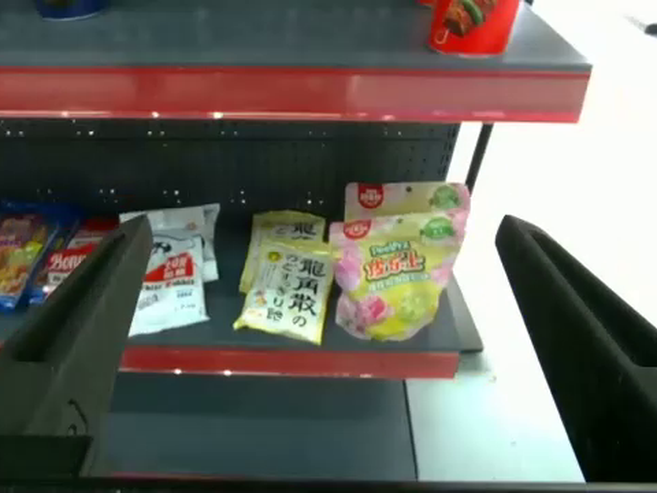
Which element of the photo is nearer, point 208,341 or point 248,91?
point 248,91

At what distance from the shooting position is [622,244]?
166.5 centimetres

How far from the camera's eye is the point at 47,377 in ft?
0.234

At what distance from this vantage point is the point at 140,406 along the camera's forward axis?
98.5 centimetres

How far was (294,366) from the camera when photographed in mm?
666

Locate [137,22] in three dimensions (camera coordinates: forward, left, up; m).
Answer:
(0.431, 0.187, 0.220)

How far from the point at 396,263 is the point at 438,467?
0.676 metres

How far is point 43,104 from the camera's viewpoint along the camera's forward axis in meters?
0.360

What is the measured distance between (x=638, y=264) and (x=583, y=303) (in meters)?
1.796

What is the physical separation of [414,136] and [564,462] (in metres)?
0.856

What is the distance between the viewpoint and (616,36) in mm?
2716

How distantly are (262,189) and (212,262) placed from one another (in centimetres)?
17.3

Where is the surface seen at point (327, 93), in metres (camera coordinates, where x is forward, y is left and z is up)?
(0.366, 0.000, 0.123)

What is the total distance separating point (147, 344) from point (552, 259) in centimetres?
63.5

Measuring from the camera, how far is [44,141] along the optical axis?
732mm

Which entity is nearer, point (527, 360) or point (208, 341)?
point (208, 341)

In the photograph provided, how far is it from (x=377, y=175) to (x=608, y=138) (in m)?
1.723

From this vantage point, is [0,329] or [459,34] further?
[0,329]

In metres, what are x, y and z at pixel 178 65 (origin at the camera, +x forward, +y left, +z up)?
(0.355, 0.120, 0.146)

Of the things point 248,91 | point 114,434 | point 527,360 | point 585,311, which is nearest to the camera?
point 585,311

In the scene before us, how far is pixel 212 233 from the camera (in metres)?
0.795

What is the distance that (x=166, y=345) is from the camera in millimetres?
646

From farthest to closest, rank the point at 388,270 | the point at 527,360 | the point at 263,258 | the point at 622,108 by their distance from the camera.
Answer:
the point at 622,108, the point at 527,360, the point at 263,258, the point at 388,270
